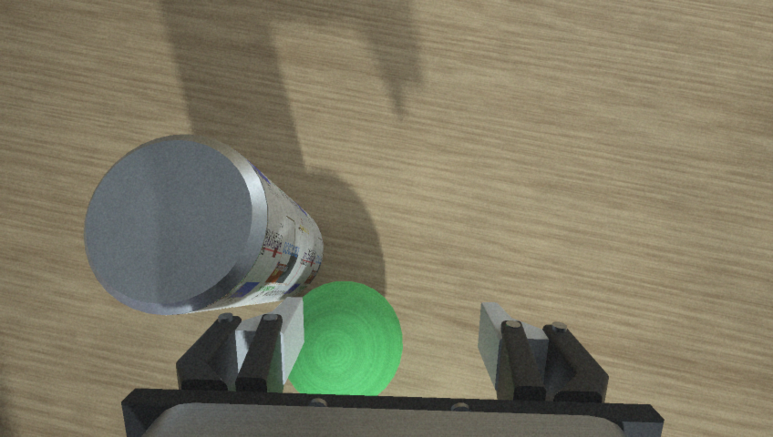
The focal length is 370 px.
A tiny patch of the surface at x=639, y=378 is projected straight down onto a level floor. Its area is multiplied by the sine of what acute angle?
approx. 90 degrees
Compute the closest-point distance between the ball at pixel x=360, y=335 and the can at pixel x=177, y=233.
approx. 0.7 centimeters
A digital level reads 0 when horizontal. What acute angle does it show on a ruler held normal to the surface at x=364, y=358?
approx. 66 degrees
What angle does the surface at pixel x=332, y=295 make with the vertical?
approx. 38 degrees
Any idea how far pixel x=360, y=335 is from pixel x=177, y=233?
approx. 9.3 centimeters
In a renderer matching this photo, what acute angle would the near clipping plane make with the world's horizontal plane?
approx. 10 degrees
